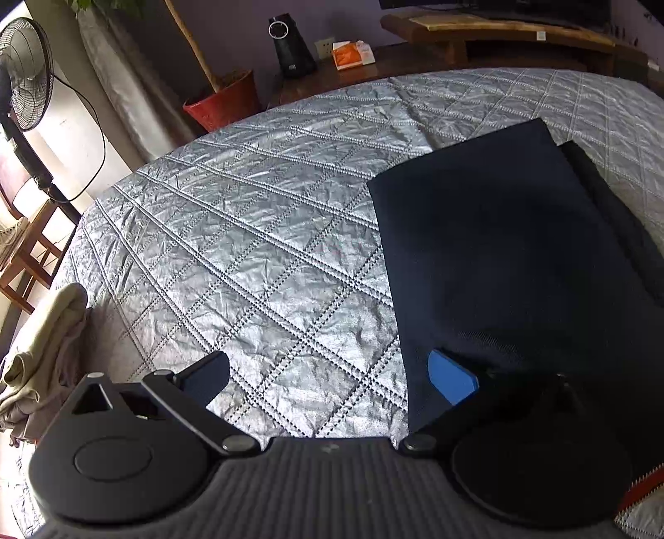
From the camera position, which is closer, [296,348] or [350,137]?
[296,348]

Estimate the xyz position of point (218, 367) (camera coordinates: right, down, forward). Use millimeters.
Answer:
(-46, 37, 119)

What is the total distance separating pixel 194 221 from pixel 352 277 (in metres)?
0.188

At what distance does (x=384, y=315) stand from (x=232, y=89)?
2.777 ft

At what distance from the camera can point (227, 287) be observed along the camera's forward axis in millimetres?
224

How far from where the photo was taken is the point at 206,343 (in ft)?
0.655

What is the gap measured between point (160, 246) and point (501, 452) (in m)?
0.325

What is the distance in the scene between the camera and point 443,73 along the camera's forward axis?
0.355 metres

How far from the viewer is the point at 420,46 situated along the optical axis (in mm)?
807

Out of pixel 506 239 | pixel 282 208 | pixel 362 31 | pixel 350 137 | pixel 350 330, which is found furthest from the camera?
pixel 362 31

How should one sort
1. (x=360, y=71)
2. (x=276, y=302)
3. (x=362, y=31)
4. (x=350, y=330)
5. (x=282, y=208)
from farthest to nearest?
(x=362, y=31) > (x=360, y=71) > (x=282, y=208) > (x=276, y=302) > (x=350, y=330)

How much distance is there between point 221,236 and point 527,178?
9.68 inches

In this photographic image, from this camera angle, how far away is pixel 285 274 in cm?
21.5

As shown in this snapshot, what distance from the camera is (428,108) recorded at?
30.0cm

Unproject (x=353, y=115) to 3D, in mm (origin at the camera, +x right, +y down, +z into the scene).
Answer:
(29, -194, 327)

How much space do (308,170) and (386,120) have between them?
112 mm

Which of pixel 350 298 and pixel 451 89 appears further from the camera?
pixel 451 89

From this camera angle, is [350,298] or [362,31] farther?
[362,31]

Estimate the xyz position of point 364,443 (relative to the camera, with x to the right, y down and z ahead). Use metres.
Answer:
(0.008, 0.036, 0.061)

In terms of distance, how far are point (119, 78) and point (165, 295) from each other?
3.098 ft

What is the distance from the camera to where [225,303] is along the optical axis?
21.5cm

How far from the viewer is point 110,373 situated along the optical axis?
20.8 centimetres

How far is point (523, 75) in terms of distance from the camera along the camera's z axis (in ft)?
1.025
